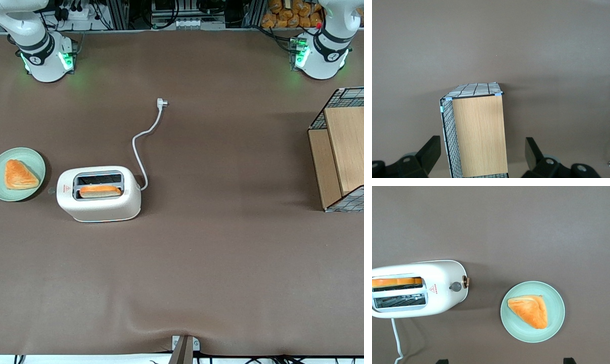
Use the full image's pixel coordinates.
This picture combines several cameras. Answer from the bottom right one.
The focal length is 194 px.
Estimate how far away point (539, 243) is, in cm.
58.8
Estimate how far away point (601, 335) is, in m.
0.63
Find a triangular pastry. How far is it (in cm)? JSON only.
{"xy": [530, 310], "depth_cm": 57.6}
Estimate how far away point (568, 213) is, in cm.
57.0
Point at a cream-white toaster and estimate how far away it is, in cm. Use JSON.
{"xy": [440, 300], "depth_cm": 46.2}
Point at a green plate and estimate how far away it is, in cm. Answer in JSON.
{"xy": [508, 319], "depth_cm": 62.1}
